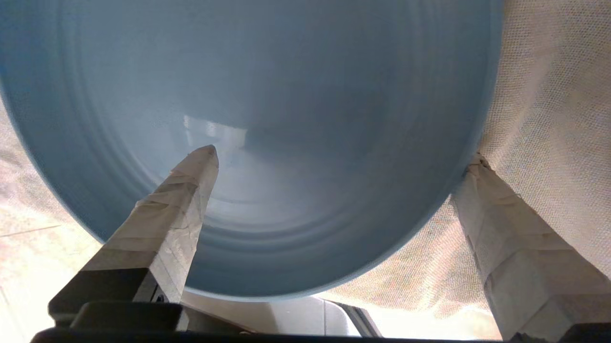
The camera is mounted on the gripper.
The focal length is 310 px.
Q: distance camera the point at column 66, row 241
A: 812 mm
